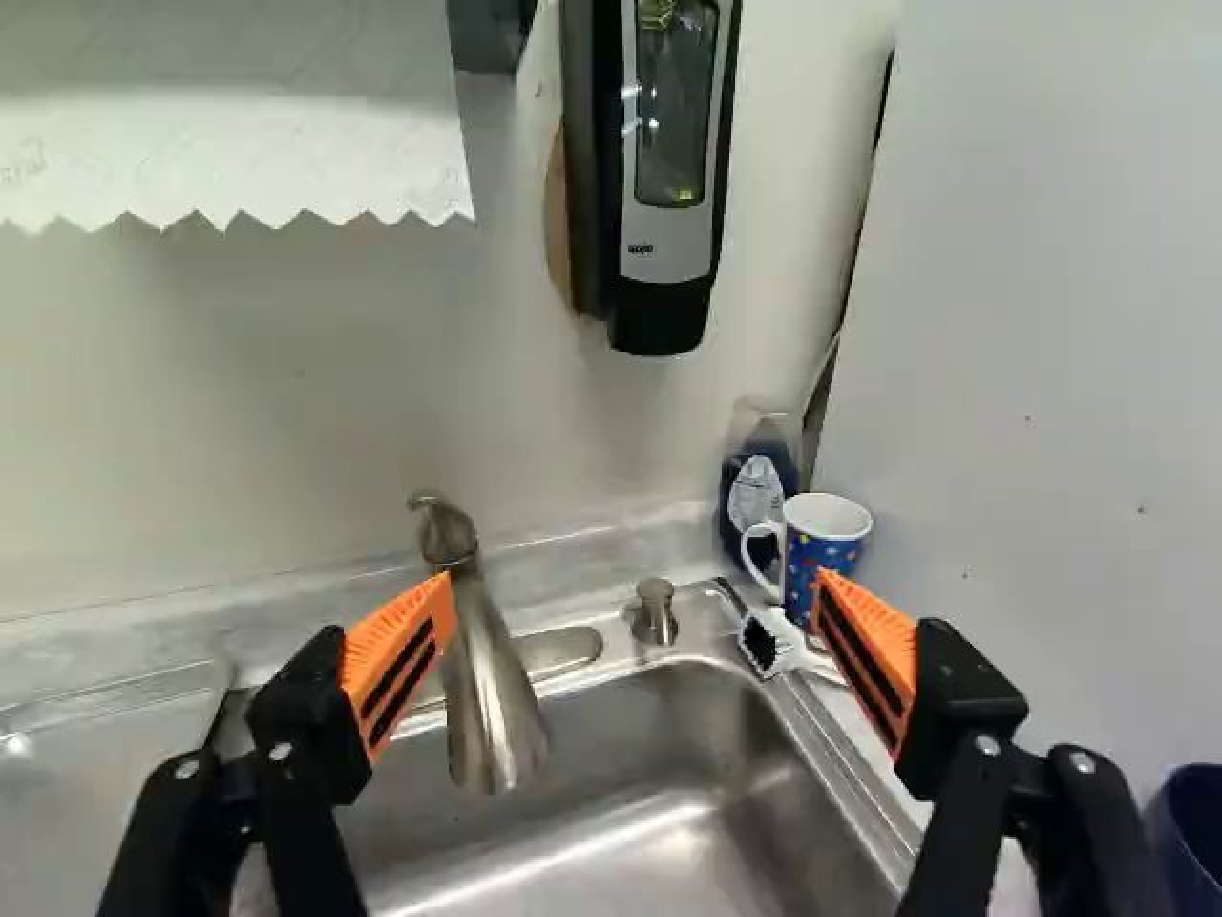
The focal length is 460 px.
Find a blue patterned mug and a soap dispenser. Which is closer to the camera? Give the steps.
Blue patterned mug: at (825, 530), depth ≈ 47.7 cm
Soap dispenser: at (646, 65), depth ≈ 30.0 cm
Compare the depths: 30.0 < 47.7
Closer to the camera: soap dispenser
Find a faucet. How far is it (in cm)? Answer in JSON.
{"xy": [493, 717], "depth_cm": 23.5}
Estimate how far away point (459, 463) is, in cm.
48.3
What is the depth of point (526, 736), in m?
0.235
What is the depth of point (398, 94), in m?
0.206
